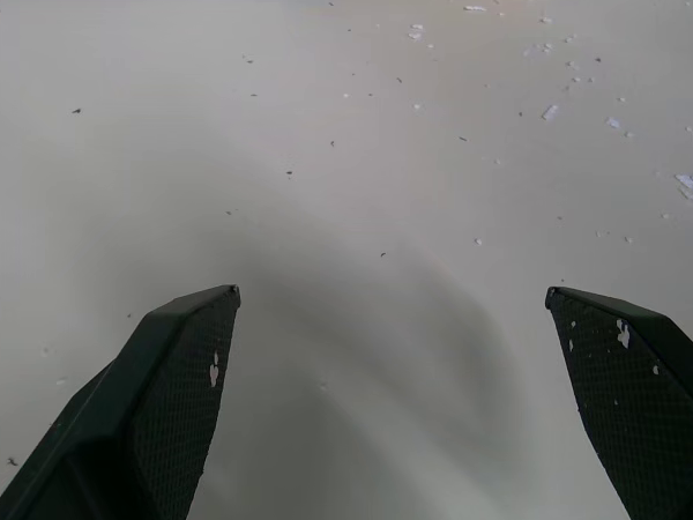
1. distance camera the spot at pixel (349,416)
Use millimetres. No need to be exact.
123
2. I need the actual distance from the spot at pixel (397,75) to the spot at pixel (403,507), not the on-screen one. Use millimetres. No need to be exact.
165
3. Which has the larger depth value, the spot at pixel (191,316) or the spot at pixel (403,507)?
spot at pixel (403,507)
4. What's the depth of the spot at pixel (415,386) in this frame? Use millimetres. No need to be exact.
129
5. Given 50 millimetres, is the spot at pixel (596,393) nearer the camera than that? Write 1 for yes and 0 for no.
0
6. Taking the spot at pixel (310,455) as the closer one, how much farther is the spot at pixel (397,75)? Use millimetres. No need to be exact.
81
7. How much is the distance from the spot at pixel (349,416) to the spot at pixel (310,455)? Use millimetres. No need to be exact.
15
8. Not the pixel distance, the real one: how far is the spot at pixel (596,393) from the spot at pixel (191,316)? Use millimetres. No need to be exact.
74
